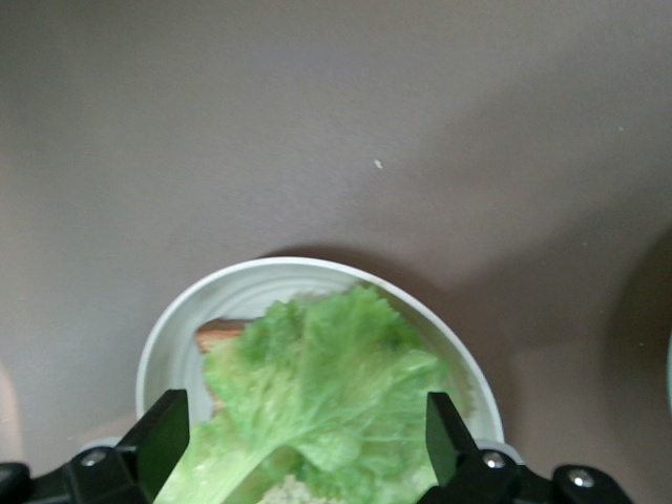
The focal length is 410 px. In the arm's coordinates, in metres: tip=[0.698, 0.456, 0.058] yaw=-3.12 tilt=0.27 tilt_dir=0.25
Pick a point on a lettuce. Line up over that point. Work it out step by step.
Lettuce: at (316, 400)
Going straight down, the gripper lands at: (326, 378)
Gap right in the image ~ -0.003 m
Gap up in the image ~ -0.010 m
Image right, in the arm's axes = (cos(yaw), sin(yaw)) = (cos(-3.12), sin(-3.12)) = (-1.000, -0.022)
Image up, in the arm's axes = (-sin(yaw), cos(yaw)) = (0.022, -1.000)
Move = gap right * image right + gap up * image up = -0.003 * (-1.000, -0.022) + (-0.010) * (0.022, -1.000) = (0.003, 0.010) m
Goal = tip + move = (0.698, 0.456) + (0.003, 0.010) = (0.701, 0.466) m
Length of the move = sqrt(0.003**2 + 0.010**2) = 0.010 m
Already lined up (within 0.02 m)? 0.010 < 0.02, so yes
